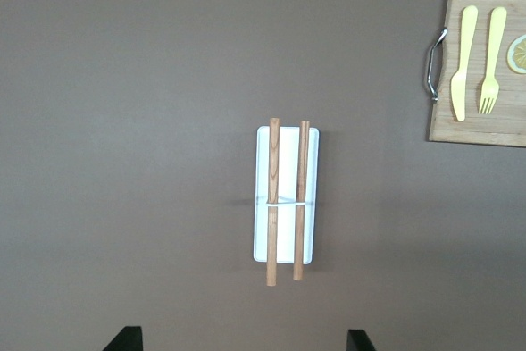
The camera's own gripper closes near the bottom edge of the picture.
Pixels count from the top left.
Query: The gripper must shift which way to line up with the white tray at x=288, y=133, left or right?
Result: Right.
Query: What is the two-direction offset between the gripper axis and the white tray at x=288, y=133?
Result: 1.7 inches to the right / 6.2 inches up.
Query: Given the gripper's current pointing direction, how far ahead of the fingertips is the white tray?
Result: About 14.9 inches.
